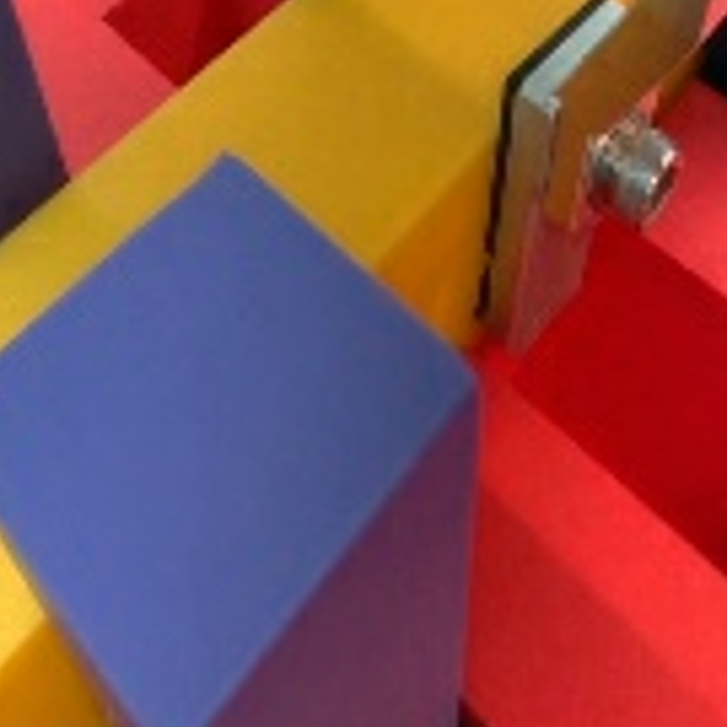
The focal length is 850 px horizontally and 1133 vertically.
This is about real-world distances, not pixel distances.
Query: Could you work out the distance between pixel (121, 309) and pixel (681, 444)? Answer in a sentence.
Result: The distance is about 4.8in.
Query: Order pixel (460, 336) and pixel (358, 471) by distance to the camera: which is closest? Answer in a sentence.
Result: Pixel (358, 471) is the nearer one.
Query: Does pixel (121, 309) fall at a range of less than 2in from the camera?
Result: no
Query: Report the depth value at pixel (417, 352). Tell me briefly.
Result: 2.5in, roughly.
